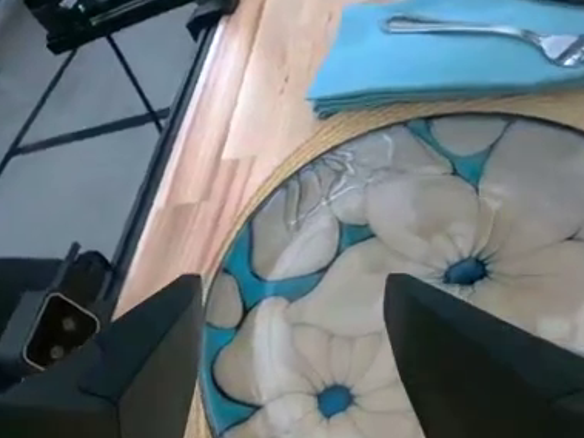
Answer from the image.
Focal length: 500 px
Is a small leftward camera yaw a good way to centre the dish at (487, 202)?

No.

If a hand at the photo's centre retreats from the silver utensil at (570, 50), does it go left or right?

Left.

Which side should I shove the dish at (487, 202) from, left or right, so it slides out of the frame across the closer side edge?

Left.

